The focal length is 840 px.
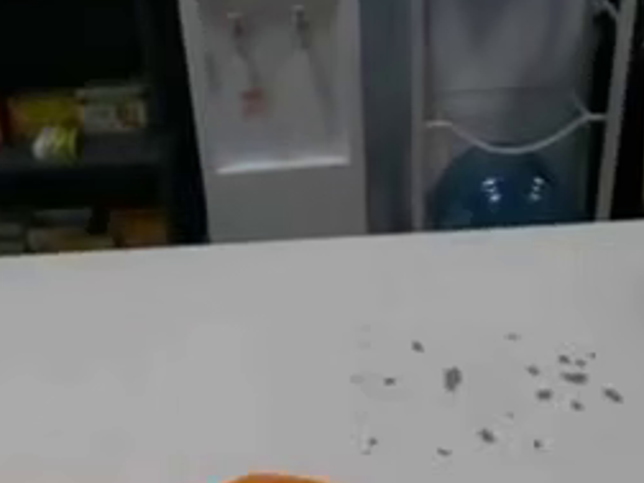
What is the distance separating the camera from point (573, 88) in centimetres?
185.2

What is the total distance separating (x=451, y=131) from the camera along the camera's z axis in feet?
5.560

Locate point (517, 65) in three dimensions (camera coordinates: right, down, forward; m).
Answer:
(0.397, -0.362, 1.841)

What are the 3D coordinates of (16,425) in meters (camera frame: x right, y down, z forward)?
(-0.148, 0.089, 0.386)

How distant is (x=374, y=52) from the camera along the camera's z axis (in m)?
1.804

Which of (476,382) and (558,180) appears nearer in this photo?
(476,382)

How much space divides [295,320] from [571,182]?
1.317 meters

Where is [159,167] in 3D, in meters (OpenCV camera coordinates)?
(-0.320, -0.143, 1.625)

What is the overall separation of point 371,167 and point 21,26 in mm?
828

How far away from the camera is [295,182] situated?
156.4 cm

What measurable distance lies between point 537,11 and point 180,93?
74.5 cm

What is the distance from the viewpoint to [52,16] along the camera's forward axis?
178.8cm

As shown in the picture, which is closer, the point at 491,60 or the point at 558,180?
the point at 558,180

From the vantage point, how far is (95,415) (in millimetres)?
391

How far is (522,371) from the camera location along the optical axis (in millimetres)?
405

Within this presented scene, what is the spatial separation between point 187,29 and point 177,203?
0.394 meters

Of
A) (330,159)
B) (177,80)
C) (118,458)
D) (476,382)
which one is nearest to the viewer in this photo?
(118,458)

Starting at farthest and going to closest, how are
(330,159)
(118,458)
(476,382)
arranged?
(330,159) > (476,382) > (118,458)

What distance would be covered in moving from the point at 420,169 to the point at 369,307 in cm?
121.3

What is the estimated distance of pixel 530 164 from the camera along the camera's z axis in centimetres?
166.2

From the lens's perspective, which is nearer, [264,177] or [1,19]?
[264,177]

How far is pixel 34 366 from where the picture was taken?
43.0 centimetres

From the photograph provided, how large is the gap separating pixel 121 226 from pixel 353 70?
717 millimetres
